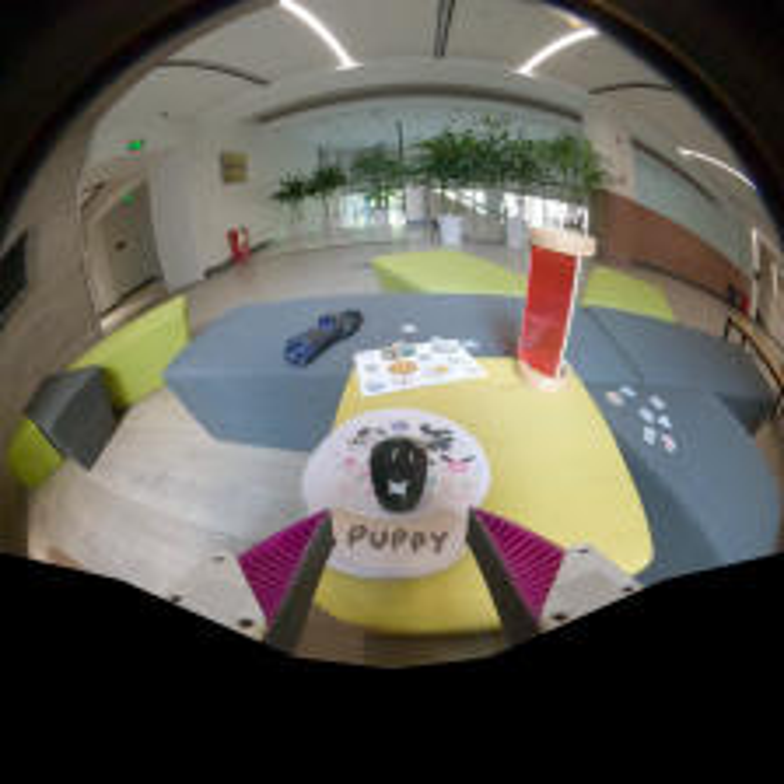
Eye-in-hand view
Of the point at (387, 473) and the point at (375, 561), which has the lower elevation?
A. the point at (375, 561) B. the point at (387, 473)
A. the point at (375, 561)
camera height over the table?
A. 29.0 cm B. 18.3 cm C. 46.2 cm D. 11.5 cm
A. 29.0 cm
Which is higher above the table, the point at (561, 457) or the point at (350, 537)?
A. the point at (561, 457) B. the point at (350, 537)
B. the point at (350, 537)
